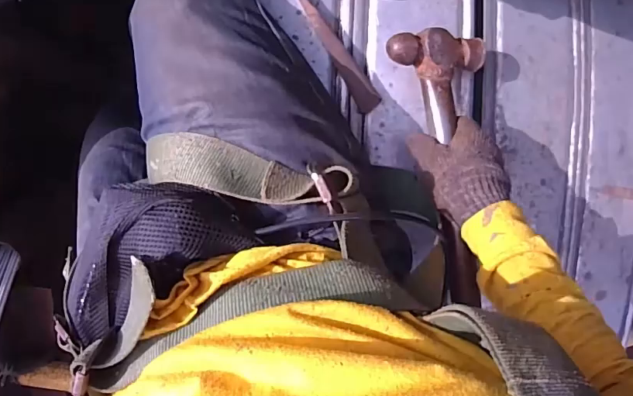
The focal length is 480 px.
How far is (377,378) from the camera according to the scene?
0.25 meters

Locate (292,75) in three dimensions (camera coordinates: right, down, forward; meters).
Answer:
(-0.024, -0.118, 0.453)

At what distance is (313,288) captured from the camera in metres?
0.33

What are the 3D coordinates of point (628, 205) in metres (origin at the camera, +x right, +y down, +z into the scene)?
(0.448, 0.016, 0.582)

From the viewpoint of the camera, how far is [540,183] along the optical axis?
572mm

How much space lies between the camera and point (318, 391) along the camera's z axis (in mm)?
254

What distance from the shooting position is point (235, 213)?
1.230ft

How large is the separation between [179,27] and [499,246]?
363 millimetres

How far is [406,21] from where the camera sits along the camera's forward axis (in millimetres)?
538

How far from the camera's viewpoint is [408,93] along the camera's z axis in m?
0.54

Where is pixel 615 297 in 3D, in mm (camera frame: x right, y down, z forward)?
(440, 154, 600)

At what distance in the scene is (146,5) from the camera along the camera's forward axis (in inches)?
18.31

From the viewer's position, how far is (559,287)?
0.38m
